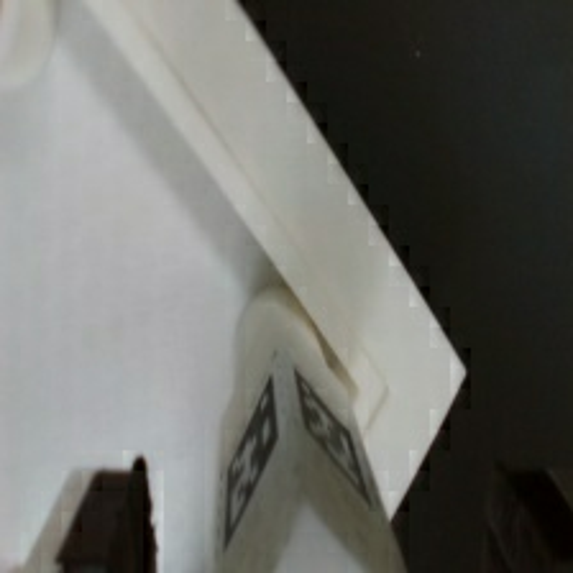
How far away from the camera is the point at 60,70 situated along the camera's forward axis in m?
0.137

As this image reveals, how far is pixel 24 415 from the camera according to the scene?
152 millimetres

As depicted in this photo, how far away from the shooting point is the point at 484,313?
0.171 m

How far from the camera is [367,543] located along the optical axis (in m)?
0.078

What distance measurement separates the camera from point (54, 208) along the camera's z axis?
0.468 feet

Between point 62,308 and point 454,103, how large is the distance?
6.03 inches

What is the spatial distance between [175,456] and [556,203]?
16.7 centimetres

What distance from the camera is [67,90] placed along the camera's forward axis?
0.138 metres

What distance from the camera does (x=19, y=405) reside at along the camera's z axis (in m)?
0.151

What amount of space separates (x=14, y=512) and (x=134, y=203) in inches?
3.33

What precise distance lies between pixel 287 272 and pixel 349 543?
0.211 ft

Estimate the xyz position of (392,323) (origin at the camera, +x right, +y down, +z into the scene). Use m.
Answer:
(0.034, 0.008, 0.136)

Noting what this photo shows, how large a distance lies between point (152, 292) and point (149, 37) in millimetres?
56

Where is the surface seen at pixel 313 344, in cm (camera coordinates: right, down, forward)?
(0.8, 1.2, 13.7)

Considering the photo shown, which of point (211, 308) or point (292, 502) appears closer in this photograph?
point (292, 502)

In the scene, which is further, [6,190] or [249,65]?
[6,190]

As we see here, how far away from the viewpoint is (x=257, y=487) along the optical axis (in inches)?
3.44

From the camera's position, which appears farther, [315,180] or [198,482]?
[198,482]

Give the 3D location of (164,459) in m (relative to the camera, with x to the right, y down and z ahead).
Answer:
(-0.050, 0.040, 0.161)

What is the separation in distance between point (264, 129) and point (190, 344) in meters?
0.060

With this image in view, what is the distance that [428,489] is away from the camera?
181 mm

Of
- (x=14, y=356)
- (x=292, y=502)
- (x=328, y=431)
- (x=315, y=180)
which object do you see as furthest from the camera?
(x=14, y=356)

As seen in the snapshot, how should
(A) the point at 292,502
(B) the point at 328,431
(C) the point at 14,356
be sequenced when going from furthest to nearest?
1. (C) the point at 14,356
2. (B) the point at 328,431
3. (A) the point at 292,502
